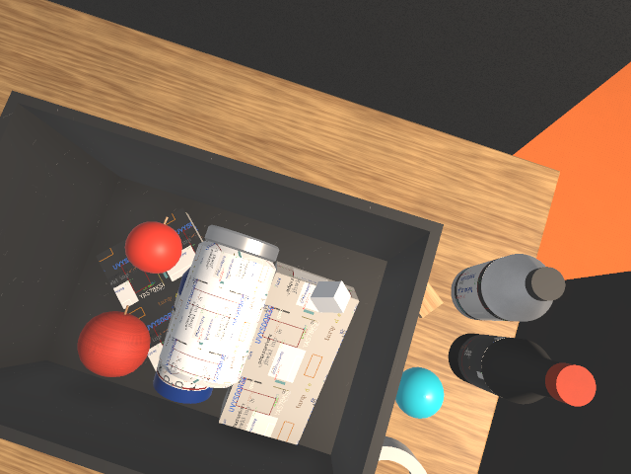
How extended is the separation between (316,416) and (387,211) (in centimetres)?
30.2

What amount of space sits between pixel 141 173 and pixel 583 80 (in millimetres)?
571

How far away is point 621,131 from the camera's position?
4.883 ft

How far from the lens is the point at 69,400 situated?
459 mm

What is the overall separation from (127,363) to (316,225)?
24.6 centimetres

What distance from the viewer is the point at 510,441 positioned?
1193 millimetres

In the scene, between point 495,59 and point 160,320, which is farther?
point 495,59

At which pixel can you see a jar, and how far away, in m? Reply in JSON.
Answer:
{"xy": [219, 308], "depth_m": 0.398}

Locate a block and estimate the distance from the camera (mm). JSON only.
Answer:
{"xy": [330, 296], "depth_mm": 448}

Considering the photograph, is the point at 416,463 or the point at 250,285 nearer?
the point at 250,285

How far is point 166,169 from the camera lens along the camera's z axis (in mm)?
474

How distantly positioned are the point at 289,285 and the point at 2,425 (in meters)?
0.261

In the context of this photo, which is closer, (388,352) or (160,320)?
(388,352)

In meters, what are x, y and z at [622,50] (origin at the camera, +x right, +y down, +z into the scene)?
(0.356, -0.215, 0.547)

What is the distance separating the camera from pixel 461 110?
79.4 cm

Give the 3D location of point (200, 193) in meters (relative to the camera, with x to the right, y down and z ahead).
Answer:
(-0.132, -0.050, 0.543)

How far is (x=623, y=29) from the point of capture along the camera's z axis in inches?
20.35

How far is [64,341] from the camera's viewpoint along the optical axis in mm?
579

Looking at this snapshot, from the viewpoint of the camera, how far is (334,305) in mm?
453
